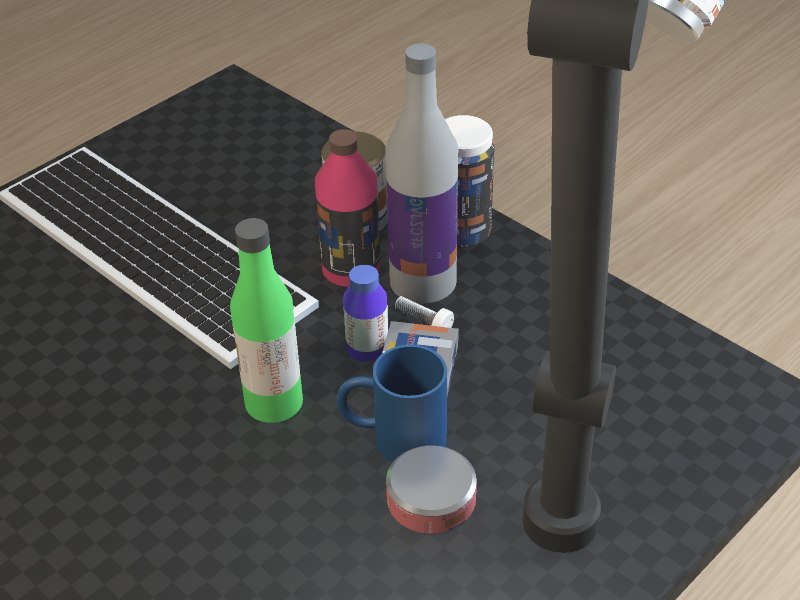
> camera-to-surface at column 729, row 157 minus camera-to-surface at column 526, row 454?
4.7 feet
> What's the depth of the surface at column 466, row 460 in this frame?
3.9 feet
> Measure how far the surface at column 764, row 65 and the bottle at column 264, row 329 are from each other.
6.9 feet
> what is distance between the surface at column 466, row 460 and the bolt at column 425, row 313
0.7 feet
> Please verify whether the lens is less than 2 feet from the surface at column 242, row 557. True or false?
False
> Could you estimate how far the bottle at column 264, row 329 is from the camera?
3.9 feet
